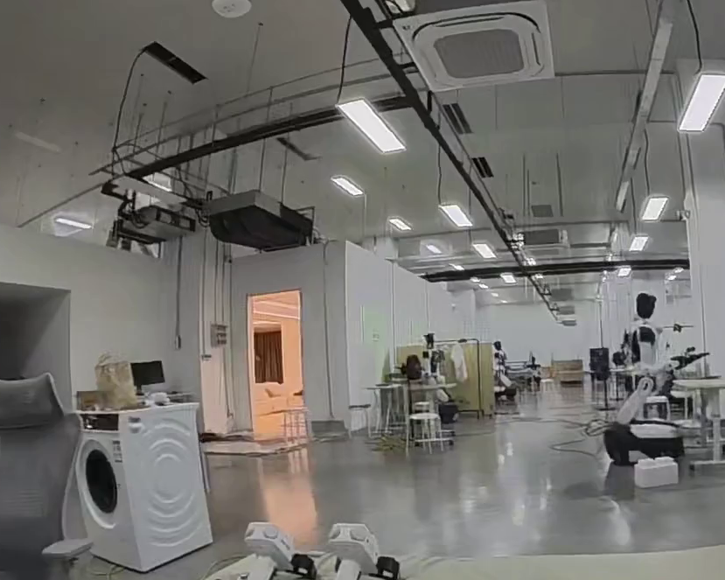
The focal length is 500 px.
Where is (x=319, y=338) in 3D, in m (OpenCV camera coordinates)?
(-0.680, 0.739, 7.862)

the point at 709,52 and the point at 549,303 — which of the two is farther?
the point at 549,303

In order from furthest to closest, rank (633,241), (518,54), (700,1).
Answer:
(633,241)
(700,1)
(518,54)

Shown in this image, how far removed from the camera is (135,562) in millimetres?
2289

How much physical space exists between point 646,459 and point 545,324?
411.8 cm

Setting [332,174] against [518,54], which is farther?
[332,174]

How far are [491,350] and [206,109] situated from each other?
5.861 meters

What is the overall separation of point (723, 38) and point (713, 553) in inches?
260.81

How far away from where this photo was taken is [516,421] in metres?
6.837

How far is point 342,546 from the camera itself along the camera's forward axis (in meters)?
1.013

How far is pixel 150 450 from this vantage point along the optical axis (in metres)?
2.518

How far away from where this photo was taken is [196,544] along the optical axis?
262.4 centimetres

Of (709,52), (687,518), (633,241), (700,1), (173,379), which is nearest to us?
(687,518)

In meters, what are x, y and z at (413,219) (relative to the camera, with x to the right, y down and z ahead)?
(0.834, -1.222, 8.628)

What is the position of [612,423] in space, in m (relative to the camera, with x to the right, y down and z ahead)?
(2.216, 1.193, 3.938)

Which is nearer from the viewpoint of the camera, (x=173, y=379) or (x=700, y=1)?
(x=700, y=1)

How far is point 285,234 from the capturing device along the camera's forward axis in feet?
26.227

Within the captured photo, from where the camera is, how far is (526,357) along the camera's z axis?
7307mm

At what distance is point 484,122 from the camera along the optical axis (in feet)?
26.092

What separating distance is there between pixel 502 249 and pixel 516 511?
5.498m

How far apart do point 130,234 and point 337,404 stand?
13.986 ft

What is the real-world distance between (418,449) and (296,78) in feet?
17.247

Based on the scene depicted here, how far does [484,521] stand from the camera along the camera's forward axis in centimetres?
294.3
